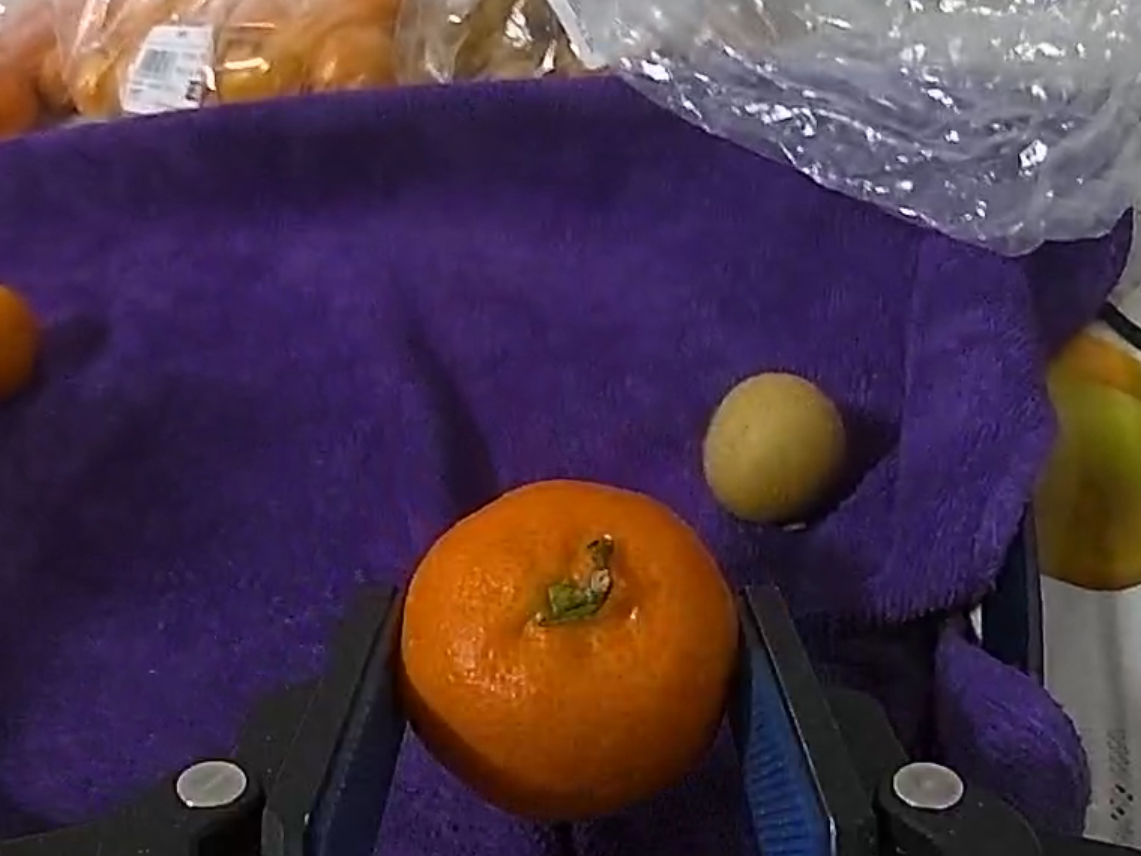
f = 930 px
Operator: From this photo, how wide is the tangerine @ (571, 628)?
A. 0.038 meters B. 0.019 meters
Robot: A. 0.038 meters
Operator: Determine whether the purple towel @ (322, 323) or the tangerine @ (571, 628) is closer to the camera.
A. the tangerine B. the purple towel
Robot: A. the tangerine
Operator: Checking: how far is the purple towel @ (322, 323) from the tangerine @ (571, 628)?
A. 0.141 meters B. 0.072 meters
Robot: A. 0.141 meters
